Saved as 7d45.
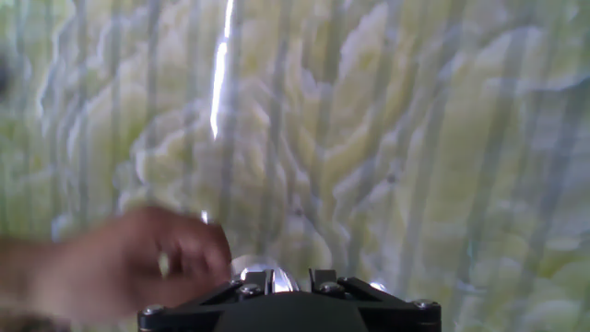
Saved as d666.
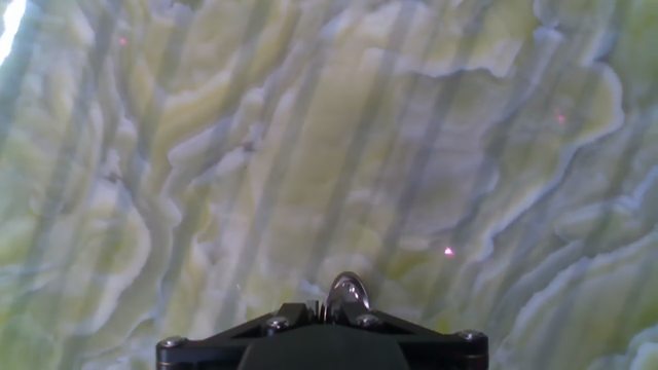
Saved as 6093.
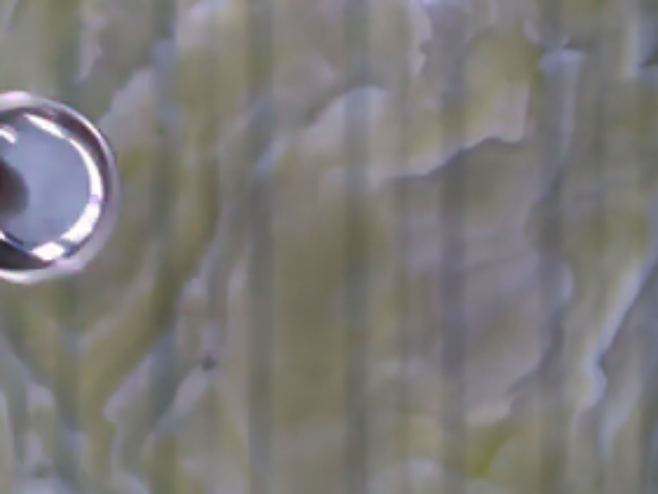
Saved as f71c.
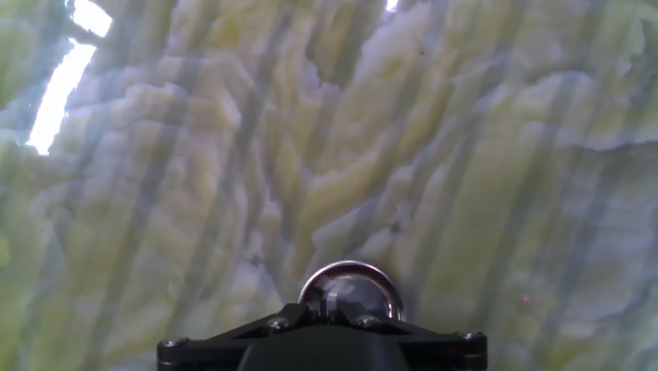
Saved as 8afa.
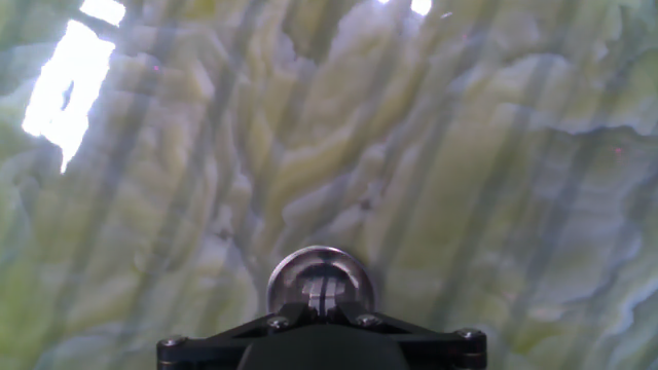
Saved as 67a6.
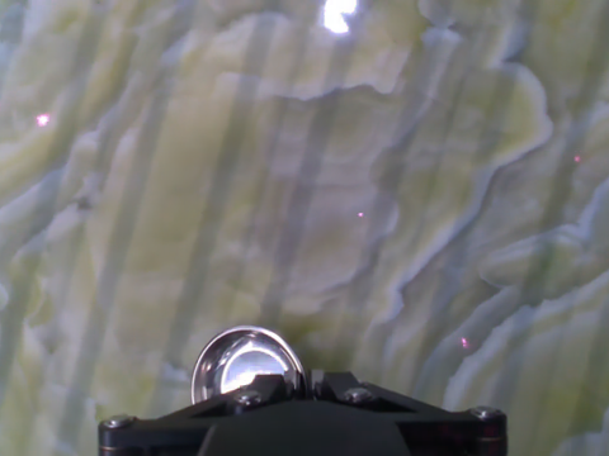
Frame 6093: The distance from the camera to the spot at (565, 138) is 17 in.
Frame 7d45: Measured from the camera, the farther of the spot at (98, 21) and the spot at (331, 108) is the spot at (98, 21).
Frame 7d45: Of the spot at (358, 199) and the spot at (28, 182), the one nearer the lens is the spot at (358, 199).
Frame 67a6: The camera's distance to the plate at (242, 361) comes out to 11 in.
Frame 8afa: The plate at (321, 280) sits 10 in from the camera.
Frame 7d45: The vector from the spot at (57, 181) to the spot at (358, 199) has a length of 13 in.
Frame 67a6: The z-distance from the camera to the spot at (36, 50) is 11 in.
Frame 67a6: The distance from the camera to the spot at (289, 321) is 11 in.
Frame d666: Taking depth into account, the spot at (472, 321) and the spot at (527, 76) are 6 in apart.
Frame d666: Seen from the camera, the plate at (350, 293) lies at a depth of 11 in.
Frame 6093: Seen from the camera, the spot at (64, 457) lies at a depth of 18 in.
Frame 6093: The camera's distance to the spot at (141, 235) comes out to 18 in.
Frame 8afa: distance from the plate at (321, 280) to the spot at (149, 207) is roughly 4 in
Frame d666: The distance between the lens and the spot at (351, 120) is 11 in.
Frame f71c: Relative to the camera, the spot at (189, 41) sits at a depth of 10 in.
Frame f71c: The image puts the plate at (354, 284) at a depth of 10 in.
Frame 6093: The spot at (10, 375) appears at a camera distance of 18 in.
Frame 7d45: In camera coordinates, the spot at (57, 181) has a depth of 18 in.
